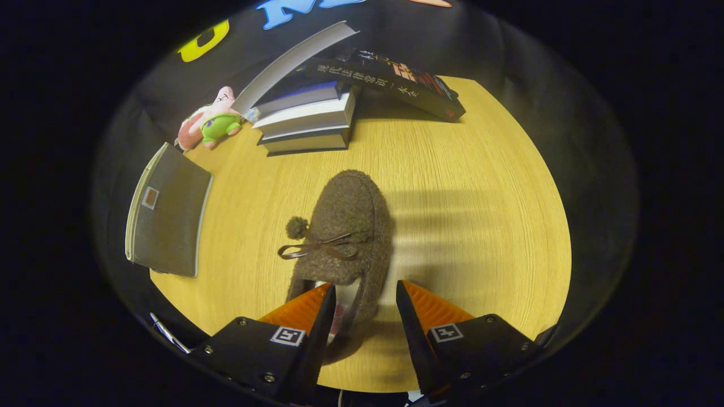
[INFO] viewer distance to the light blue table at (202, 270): no light blue table visible
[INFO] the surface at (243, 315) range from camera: 18.8 centimetres
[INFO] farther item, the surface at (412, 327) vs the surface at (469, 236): the surface at (469, 236)
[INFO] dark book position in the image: (396, 82)
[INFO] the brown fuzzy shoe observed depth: 16.4 centimetres
